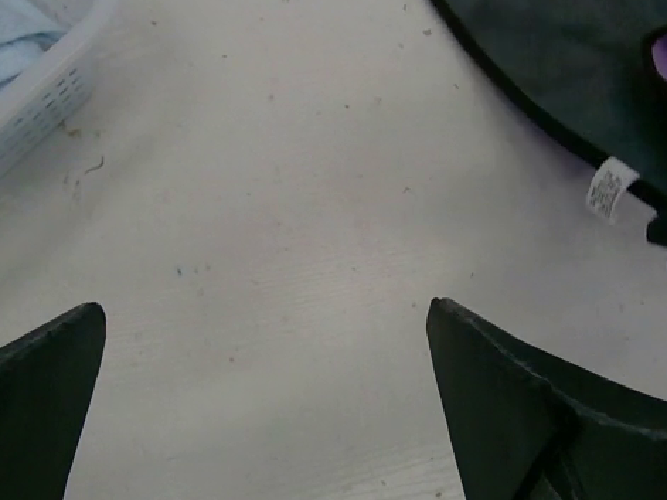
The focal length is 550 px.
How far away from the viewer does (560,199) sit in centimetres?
38.8

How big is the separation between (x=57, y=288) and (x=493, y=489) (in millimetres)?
300

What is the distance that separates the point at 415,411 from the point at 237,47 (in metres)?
0.272

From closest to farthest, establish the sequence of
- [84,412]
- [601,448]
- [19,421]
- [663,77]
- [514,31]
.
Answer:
1. [601,448]
2. [19,421]
3. [84,412]
4. [663,77]
5. [514,31]

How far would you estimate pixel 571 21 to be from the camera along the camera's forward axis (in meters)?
0.418

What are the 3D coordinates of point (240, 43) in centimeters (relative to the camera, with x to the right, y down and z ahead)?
(-6.7, -14.8, 38.3)

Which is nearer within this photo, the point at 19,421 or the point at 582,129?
the point at 19,421

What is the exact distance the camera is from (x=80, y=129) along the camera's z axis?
0.354 m

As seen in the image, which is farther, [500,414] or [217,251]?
[217,251]

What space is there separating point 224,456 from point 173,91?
0.238 m

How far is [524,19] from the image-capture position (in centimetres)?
41.4

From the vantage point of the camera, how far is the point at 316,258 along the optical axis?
35.6cm

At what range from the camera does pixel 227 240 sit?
35.1 cm

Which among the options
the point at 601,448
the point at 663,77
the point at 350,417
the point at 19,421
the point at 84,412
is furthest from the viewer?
the point at 663,77

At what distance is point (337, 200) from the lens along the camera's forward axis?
36.7cm

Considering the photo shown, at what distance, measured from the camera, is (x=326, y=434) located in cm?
33.4

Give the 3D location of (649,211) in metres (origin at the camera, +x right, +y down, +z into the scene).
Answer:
(0.219, -0.027, 0.395)

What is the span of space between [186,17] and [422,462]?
1.103 feet

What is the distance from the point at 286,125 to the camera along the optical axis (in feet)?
1.227

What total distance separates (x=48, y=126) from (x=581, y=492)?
352 mm

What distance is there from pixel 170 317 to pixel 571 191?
0.282 metres

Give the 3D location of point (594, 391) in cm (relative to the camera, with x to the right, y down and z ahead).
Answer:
(4.1, 2.2, 9.0)

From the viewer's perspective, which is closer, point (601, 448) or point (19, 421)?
point (601, 448)
